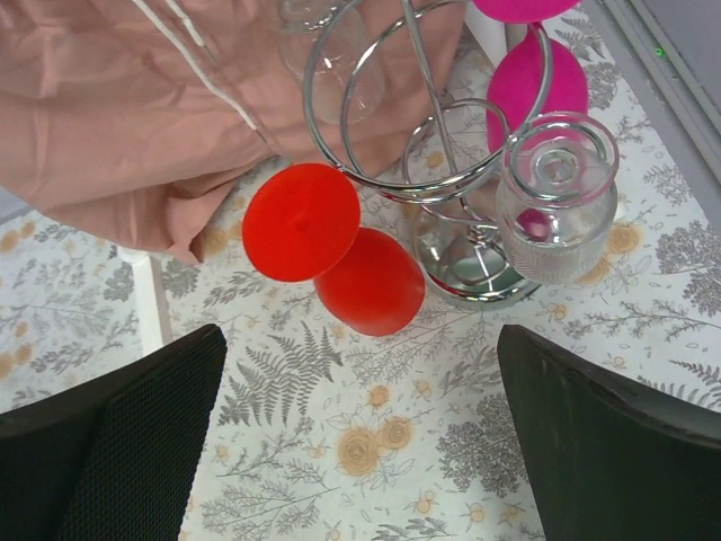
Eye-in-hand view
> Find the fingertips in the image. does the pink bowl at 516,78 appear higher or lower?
higher
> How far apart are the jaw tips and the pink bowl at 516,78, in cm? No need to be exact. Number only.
28
